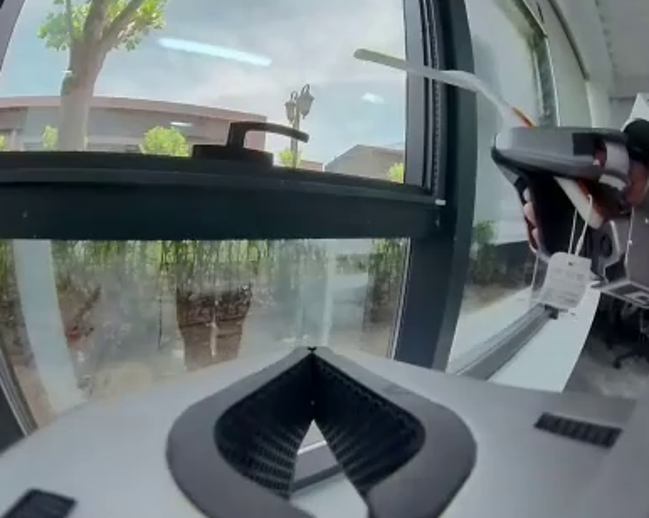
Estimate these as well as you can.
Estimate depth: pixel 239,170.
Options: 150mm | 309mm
309mm

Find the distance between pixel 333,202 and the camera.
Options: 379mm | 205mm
379mm

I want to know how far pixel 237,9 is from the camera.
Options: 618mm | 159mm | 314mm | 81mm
314mm

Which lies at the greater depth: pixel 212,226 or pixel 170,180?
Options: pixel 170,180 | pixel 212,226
pixel 212,226

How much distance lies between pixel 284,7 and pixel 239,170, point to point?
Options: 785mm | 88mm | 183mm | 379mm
379mm

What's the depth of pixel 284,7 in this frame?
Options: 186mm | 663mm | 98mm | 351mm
351mm

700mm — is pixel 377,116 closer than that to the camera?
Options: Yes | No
Yes

